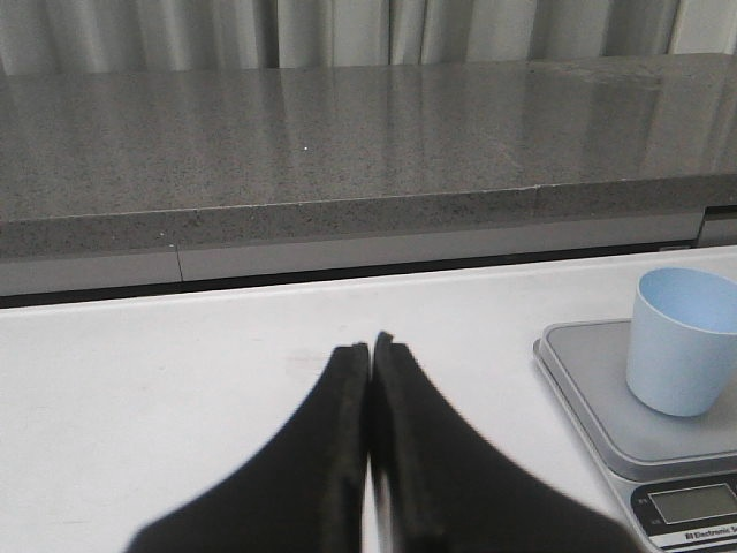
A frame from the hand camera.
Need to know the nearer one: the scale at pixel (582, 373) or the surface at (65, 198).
the scale at pixel (582, 373)
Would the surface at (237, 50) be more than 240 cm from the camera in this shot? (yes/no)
no
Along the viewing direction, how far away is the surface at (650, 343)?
37.5 cm
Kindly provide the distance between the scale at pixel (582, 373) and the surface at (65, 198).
50.5 cm
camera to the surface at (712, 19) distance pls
116.9 cm
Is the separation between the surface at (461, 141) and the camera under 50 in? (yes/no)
yes
